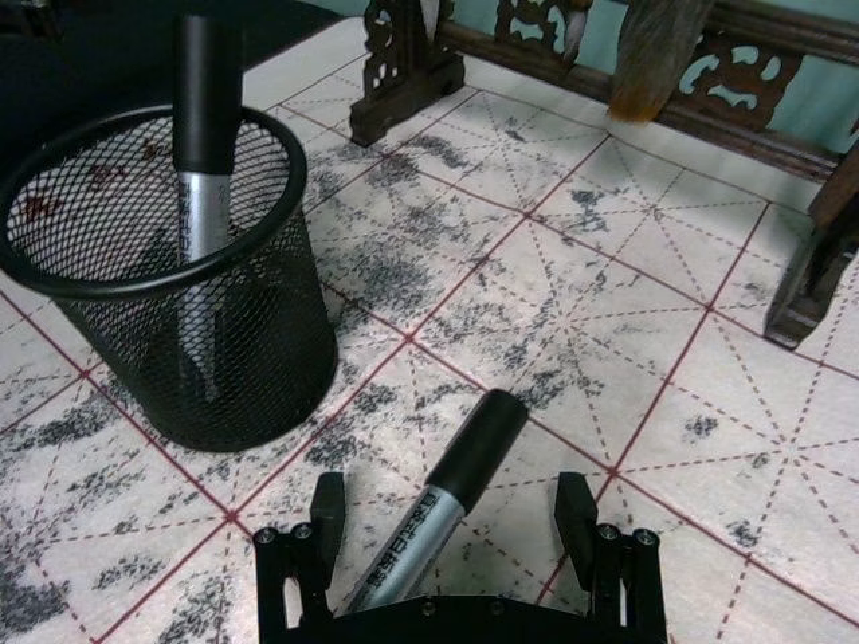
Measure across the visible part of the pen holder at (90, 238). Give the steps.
True size ≈ 12.5 cm
Edges: (136, 111), (191, 448)
Size in pixels = √((191 - 136)² + (448 - 111)²) = 341 px
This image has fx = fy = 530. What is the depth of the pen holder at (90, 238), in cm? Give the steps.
Distance from the camera = focal length · true size / size in pixels = 530 · 12.5 / 341 = 19.4 cm
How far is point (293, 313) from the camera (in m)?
0.18
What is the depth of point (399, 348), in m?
0.24
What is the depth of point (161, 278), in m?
0.13
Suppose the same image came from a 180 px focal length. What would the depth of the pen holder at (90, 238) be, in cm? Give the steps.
Distance from the camera = focal length · true size / size in pixels = 180 · 12.5 / 341 = 6.6 cm
